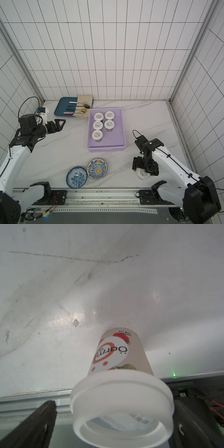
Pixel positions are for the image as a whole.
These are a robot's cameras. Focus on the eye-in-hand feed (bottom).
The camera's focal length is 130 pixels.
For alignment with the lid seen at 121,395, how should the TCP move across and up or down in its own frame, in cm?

Shift 0.3 centimeters to the right and 3.6 centimeters up.

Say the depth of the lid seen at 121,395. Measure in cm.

Looks like 6.2 centimeters.

